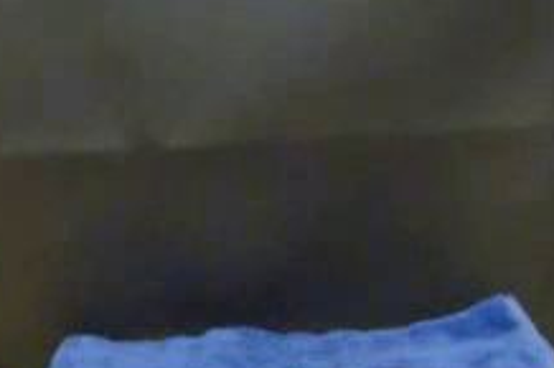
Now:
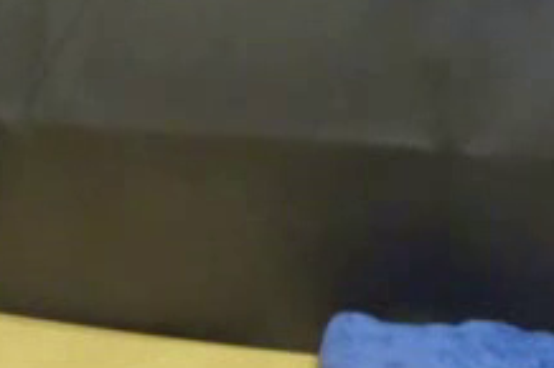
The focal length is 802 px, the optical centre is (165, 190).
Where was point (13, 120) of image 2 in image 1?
out of view
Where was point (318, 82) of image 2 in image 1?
out of view
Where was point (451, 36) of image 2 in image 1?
[131, 22]
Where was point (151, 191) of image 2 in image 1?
out of view
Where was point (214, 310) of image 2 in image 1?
out of view
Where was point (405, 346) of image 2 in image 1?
out of view
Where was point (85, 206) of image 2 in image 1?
out of view
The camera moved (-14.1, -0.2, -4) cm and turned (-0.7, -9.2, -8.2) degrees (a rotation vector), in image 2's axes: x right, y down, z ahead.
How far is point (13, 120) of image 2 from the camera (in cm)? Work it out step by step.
In image 1: out of view, so can't triangulate
Depth by eye ≈ 66.0 cm
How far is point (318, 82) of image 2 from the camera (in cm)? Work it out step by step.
In image 1: out of view, so can't triangulate
Depth by eye ≈ 62.4 cm
